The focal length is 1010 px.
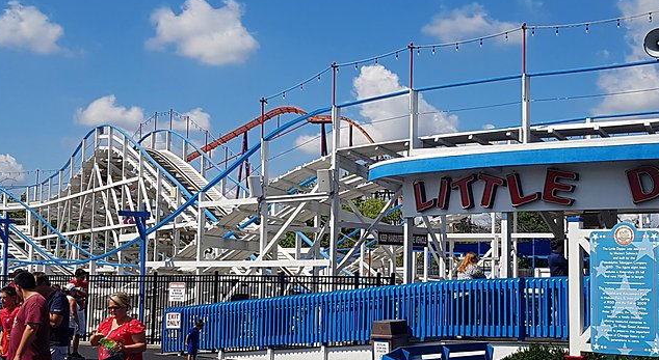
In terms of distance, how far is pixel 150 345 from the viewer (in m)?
24.6

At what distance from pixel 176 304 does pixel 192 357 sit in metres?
4.88

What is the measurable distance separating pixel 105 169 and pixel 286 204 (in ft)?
45.4

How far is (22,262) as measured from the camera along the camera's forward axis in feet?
135

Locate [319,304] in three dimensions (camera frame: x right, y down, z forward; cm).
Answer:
(-18, 238, 1933)

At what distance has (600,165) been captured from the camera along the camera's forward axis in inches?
639

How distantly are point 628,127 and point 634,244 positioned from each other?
7.87m

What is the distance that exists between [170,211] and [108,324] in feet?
96.9

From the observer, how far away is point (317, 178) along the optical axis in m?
27.0

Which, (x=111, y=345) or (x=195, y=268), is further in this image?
(x=195, y=268)

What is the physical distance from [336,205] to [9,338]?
15.1m

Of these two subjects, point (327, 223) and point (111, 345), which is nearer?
point (111, 345)

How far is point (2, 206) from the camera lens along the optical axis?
49435 mm

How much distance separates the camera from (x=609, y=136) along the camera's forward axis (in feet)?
60.7

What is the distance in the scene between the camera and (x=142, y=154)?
38.8 meters

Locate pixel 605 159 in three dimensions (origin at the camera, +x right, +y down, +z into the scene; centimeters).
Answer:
(439, -33, 1571)

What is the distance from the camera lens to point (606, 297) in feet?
36.0

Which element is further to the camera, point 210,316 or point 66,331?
point 210,316

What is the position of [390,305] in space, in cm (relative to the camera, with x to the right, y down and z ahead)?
(108, 223, 1782)

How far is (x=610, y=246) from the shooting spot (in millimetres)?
10998

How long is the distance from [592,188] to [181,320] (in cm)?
1015

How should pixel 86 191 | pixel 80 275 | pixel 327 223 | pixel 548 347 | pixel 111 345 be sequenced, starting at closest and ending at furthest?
pixel 111 345 < pixel 548 347 < pixel 80 275 < pixel 327 223 < pixel 86 191

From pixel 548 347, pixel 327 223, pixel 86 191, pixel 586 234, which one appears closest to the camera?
pixel 586 234
